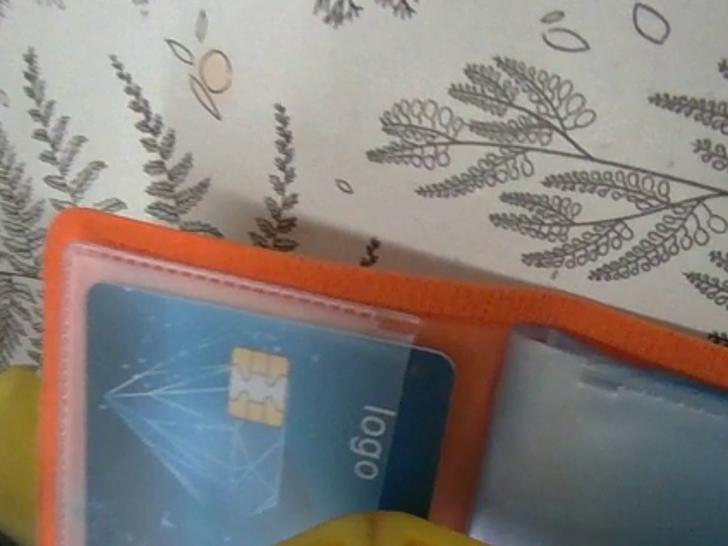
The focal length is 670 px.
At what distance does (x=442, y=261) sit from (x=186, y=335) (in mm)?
39

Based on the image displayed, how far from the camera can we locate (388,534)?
8.1 cm

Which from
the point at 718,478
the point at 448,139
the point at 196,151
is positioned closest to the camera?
the point at 718,478

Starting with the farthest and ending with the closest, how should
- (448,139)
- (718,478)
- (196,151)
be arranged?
(196,151), (448,139), (718,478)

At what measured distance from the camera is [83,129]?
142 mm

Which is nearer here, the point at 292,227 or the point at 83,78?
the point at 292,227

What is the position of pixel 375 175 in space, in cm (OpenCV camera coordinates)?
(0.2, -1.5, 10.5)

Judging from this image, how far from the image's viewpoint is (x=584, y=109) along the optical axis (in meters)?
0.087

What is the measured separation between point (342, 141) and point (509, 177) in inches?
1.12

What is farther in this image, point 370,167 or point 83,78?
point 83,78

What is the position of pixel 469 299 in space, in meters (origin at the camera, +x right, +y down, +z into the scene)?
(0.014, 0.004, 0.090)

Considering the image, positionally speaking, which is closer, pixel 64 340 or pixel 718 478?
pixel 718 478

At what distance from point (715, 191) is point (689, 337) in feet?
0.059

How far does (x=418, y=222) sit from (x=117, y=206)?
0.070 metres

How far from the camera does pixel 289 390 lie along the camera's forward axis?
9.4 centimetres

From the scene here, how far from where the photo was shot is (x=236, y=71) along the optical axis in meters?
0.117

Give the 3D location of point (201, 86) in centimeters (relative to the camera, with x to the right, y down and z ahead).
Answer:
(-2.9, -3.4, 12.2)

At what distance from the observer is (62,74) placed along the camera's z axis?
143 millimetres

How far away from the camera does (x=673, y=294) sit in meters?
0.084

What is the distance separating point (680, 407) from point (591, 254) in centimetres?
2.3

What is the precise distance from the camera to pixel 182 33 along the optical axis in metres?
0.123

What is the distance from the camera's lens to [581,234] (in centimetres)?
8.9

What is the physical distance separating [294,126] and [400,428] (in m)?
0.053
